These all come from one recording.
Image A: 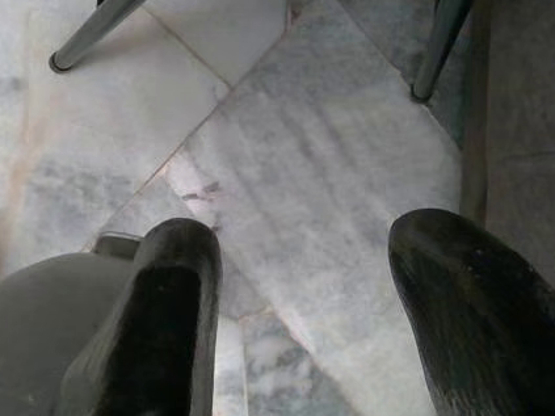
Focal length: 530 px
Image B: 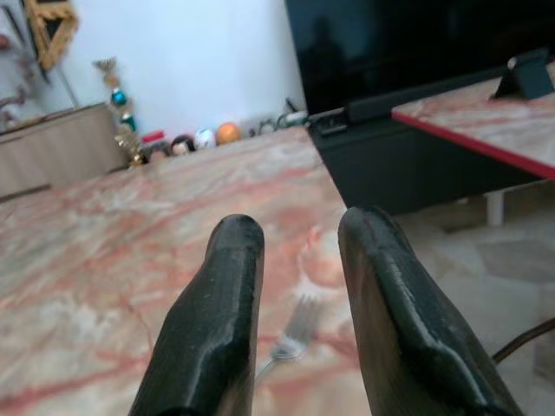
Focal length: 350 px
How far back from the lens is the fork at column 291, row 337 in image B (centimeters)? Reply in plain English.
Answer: It's roughly 26.3 centimeters from the lens.
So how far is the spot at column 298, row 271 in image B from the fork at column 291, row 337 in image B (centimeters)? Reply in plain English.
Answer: Somewhere around 8.2 centimeters.
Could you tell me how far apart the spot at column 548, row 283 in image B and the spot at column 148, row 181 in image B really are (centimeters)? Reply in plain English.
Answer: Looks like 121.4 centimeters.
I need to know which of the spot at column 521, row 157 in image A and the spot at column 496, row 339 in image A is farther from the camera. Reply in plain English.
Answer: The spot at column 521, row 157 in image A is the more distant one.
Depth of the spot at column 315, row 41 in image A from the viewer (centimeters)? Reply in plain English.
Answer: Somewhere near 65.5 centimeters.
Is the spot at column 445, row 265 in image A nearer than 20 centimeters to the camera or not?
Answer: yes
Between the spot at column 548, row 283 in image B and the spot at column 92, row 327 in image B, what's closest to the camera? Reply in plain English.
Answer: The spot at column 92, row 327 in image B is in front.
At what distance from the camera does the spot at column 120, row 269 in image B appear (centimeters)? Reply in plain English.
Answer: Somewhere near 43.1 centimeters.
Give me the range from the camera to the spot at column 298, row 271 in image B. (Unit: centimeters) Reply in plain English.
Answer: I'd estimate 33.6 centimeters.
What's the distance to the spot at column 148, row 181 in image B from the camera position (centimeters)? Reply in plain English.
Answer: 77.6 centimeters, roughly.
